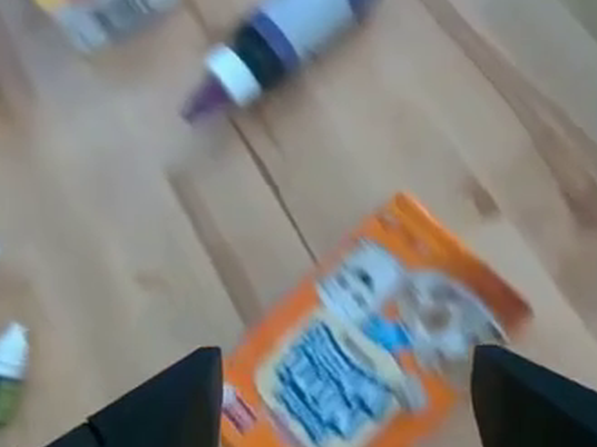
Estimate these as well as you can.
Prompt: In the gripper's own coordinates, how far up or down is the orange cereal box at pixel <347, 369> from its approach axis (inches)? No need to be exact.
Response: The up/down move of the end effector in its own frame that lines it up with the orange cereal box at pixel <347, 369> is 2in down.

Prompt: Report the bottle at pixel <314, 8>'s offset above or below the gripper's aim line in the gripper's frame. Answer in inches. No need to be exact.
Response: The up/down move of the end effector in its own frame that lines it up with the bottle at pixel <314, 8> is 3in up.

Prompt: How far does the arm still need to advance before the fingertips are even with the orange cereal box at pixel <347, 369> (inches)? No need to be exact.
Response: The gripper's remaining advance to be level with the orange cereal box at pixel <347, 369> is 4in.

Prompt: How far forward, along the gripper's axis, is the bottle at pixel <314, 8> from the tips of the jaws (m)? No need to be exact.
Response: The forward distance from the fingertips along the gripper's pointing direction to the bottle at pixel <314, 8> is 0.22m.

